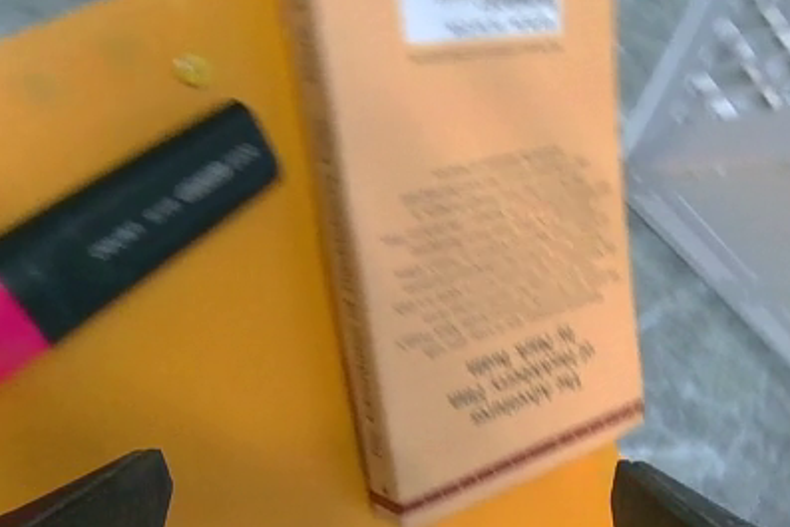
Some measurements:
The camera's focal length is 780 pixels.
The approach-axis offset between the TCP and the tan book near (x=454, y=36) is 129 millimeters.
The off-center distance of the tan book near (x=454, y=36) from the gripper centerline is 14 millimeters to the right.
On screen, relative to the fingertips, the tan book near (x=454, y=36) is higher.
